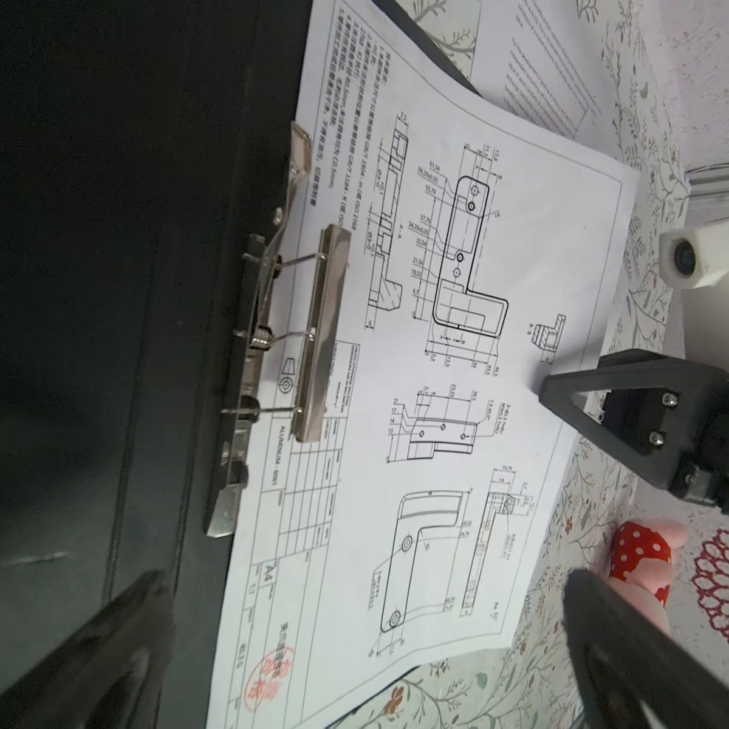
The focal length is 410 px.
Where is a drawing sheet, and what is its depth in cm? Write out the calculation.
Location: (392, 522)
Opposite edges: (385, 685), (474, 95)
Apparent span = √((474 - 385)² + (685 - 95)²) = 597 px
True span ≈ 30.0 cm
Depth = focal length × true span / apparent span = 410 × 30.0 / 597 = 20.6 cm
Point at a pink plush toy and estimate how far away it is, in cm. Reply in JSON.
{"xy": [647, 540], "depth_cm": 49.5}
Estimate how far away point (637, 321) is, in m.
0.491
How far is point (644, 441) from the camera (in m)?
0.227
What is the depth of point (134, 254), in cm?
11.5
